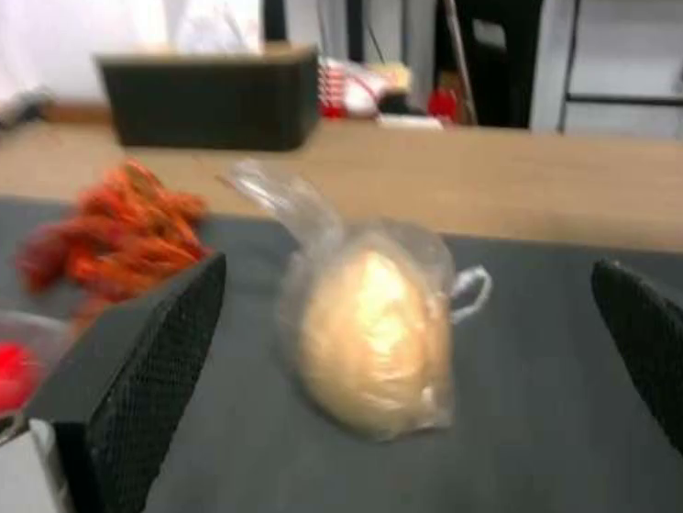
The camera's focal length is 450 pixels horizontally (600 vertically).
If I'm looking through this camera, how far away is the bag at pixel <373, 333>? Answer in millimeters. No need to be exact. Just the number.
192

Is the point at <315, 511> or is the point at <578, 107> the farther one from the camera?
point at <578, 107>

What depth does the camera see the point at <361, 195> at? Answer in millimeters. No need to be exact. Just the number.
369

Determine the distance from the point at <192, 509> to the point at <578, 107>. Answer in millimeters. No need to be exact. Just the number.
2619

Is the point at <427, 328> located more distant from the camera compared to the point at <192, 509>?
yes

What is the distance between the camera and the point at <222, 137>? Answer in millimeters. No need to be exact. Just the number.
490

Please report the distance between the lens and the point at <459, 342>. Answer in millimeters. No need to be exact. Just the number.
234

